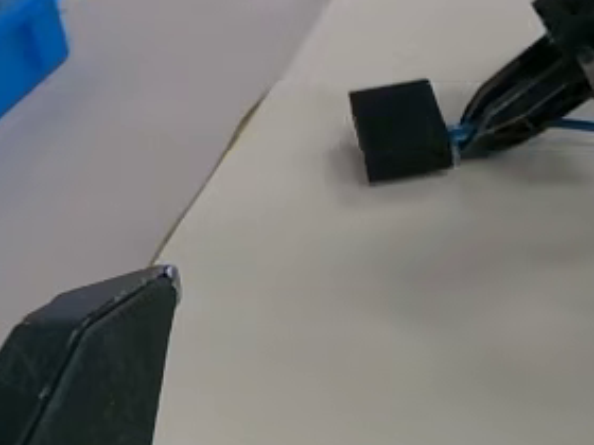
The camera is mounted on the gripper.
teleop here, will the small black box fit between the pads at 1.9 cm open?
no
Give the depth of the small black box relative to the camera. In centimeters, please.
The depth of the small black box is 42.9 cm.
